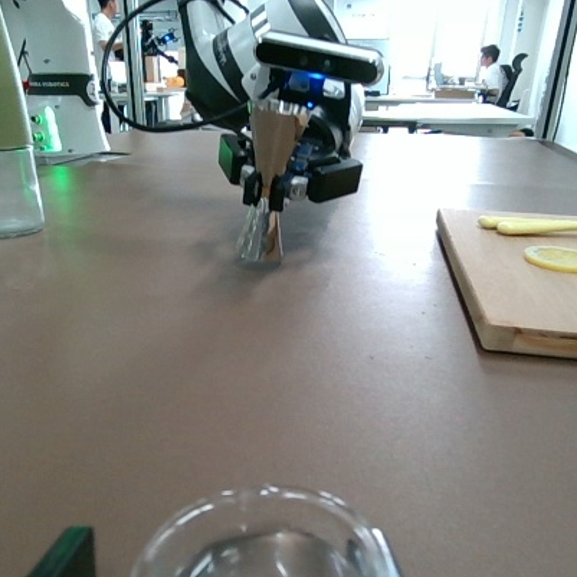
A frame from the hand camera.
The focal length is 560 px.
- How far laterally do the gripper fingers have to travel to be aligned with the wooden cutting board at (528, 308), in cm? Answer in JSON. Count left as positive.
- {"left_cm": -17.3}
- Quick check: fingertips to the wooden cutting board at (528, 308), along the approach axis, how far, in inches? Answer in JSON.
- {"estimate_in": 7.2}
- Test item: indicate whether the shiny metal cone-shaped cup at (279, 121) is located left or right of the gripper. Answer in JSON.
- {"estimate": "right"}
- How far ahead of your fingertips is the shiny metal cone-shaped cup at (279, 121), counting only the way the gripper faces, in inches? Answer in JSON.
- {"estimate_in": 10.7}
